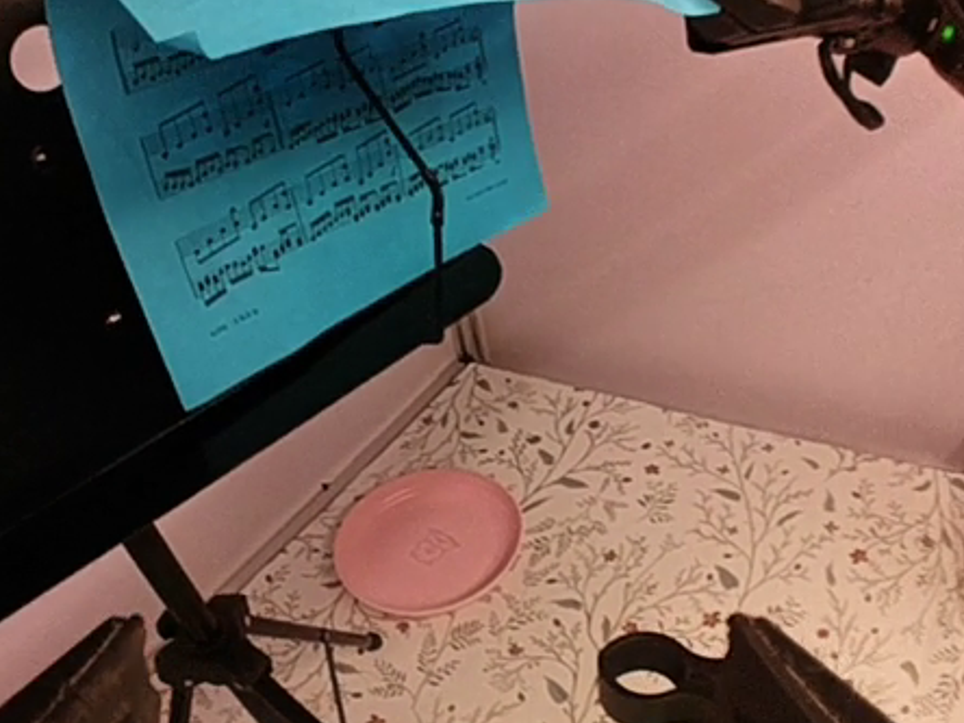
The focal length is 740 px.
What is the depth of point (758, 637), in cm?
8.2
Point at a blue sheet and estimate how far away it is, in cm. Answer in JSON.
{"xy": [268, 211], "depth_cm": 27.8}
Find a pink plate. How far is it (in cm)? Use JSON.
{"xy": [430, 539], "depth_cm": 75.2}
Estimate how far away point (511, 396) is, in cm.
94.3
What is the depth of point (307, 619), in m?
0.691
